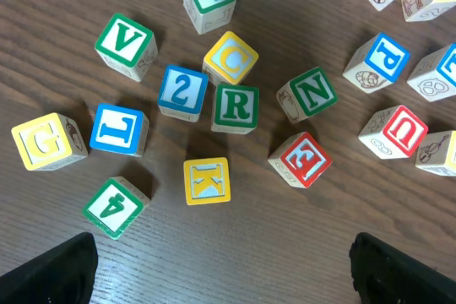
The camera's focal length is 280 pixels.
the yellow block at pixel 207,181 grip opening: 3.0 cm
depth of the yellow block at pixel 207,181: 18.5 cm
